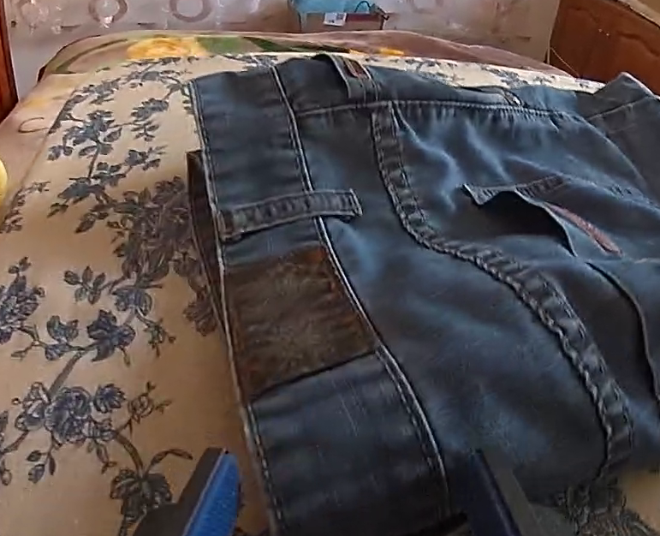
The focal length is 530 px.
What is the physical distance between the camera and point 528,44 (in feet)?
6.999

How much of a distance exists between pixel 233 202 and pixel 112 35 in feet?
4.345

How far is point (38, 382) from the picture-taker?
0.164m

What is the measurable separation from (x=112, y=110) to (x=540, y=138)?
0.901 feet

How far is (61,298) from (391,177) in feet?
0.485

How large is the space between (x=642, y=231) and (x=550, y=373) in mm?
126

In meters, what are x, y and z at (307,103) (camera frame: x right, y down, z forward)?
(-0.011, -0.077, 0.239)

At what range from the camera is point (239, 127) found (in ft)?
0.755

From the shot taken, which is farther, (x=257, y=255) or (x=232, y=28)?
(x=232, y=28)

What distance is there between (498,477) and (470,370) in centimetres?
4.1

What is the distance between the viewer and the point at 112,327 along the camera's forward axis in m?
0.186

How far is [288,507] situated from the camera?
0.115 m

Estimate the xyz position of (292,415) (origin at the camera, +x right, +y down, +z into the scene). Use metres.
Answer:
(-0.010, 0.037, 0.129)

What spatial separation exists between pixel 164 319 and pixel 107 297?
28 mm

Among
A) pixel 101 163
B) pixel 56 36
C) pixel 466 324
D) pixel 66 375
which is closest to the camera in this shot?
pixel 466 324

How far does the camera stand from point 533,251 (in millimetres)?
179

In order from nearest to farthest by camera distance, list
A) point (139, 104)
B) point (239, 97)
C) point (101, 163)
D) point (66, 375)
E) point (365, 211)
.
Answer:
point (66, 375), point (365, 211), point (239, 97), point (101, 163), point (139, 104)

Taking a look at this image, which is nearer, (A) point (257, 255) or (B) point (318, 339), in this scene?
(B) point (318, 339)

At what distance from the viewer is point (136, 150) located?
288 mm

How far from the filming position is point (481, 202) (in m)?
0.222

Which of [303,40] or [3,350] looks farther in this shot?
[303,40]

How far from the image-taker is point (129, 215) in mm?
239

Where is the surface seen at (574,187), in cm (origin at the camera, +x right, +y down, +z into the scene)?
(12.0, -4.2, 23.9)
